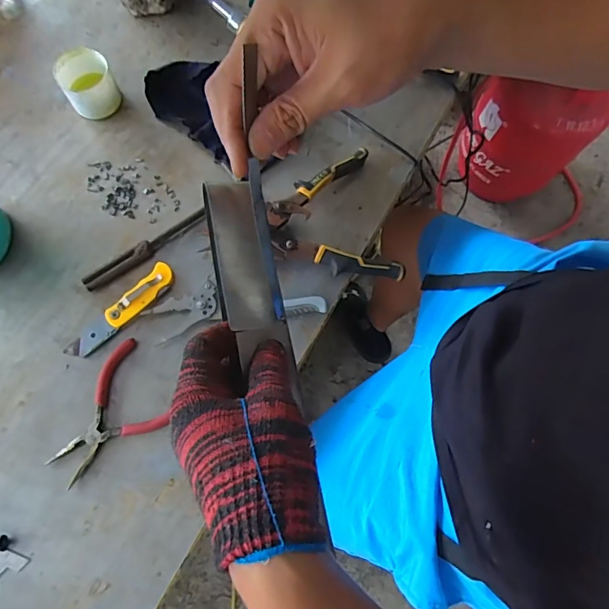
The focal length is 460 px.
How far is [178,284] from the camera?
21.42 inches

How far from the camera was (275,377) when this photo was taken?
10.85 inches

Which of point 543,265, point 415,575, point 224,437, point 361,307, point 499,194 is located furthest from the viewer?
point 499,194

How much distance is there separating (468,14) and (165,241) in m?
0.409

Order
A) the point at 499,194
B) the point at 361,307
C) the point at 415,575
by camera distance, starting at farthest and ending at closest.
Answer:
the point at 499,194
the point at 361,307
the point at 415,575

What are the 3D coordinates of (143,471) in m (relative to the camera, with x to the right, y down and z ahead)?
(-0.169, 0.176, 0.485)

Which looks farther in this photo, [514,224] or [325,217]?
[514,224]

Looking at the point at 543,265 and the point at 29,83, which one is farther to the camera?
the point at 29,83

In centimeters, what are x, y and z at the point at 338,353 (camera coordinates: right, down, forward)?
(9.8, 13.9, 131.1)

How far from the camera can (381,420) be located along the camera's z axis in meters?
0.512

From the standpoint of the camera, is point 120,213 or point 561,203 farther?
point 561,203

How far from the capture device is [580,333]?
13.41 inches

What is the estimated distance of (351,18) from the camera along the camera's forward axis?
23.3cm

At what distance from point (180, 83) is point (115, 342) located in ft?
1.148

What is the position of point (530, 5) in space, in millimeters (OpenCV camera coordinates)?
(131, -173, 268)

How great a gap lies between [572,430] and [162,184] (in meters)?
0.508

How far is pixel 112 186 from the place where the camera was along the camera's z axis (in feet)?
1.899

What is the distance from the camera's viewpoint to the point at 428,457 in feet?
1.469

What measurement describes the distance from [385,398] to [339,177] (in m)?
0.279

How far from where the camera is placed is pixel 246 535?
0.213 m

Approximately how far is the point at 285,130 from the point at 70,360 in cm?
39.2

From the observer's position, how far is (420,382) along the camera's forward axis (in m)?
0.510

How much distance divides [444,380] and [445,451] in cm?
7.1
